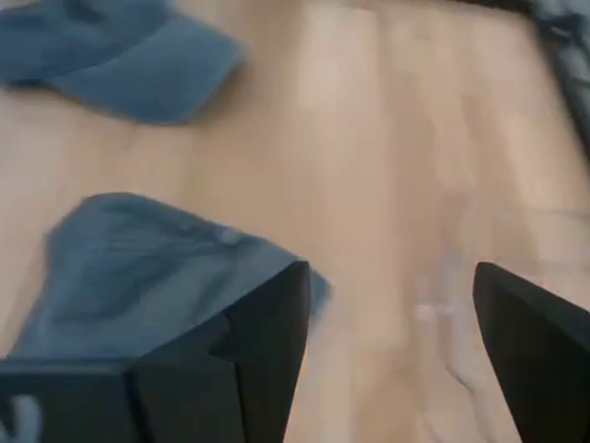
Alignment to the grey hat at [123, 53], two components please: lateral and vertical.
(A) 8.4 inches to the right / 2.8 inches down
(B) 8.4 inches to the left / 2.8 inches up
(C) 8.4 inches to the right / 2.8 inches up
(D) 8.4 inches to the left / 2.8 inches down

(B) 8.4 inches to the left / 2.8 inches up

Is the cloth at [153, 268] found on the right side of the jaws from the camera's view?
(A) No
(B) Yes

(A) No

Looking at this photo, what's the depth of the grey hat at [123, 53]?
(A) 8.7 inches
(B) 21.5 inches
(C) 13.7 inches
(D) 33.7 inches

(C) 13.7 inches

How far forward of the tool tip is the cloth at [153, 268], along the tool axis?
(A) 5.5 inches
(B) 3.1 inches
(C) 1.8 inches
(D) 9.6 inches

(A) 5.5 inches

